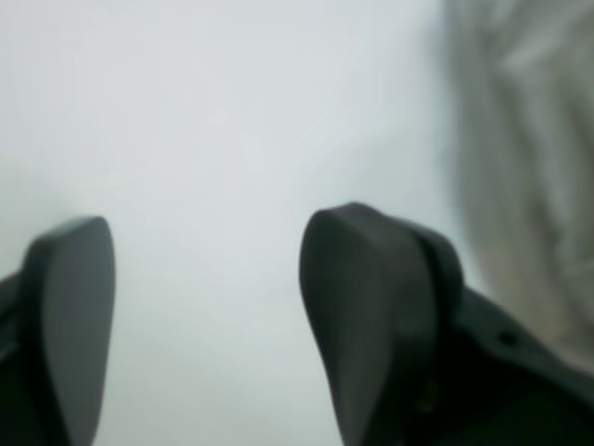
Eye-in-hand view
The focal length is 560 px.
How far away does the surface at (2, 0) sit from the point where this was shot, in millimeters? About 235 mm.
What's the depth to the surface at (211, 168), in millimeters? About 227 mm.
dist the surface at (80, 90) to the surface at (2, 0), in millimeters? About 53 mm.
